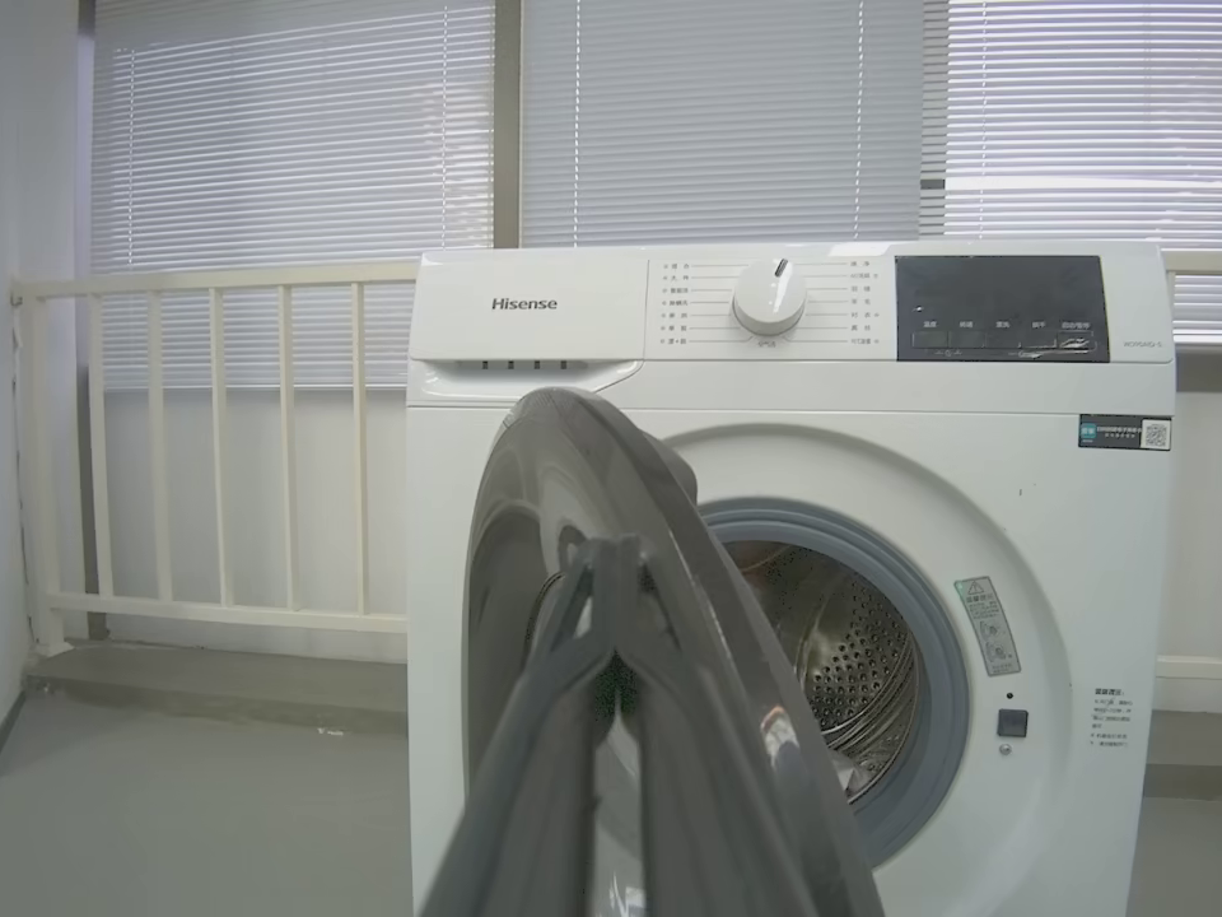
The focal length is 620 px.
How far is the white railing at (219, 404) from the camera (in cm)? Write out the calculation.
Physical span ~ 69.8 cm
Edge pixels: (214, 273), (229, 621)
Span in pixels = sqrt((229 - 214)**2 + (621 - 273)**2) = 348 px
Depth = focal length * physical span / span in pixels = 620 * 69.8 / 348 = 124.4 cm
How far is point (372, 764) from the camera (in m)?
1.116
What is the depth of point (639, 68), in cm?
115.4
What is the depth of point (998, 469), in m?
0.449
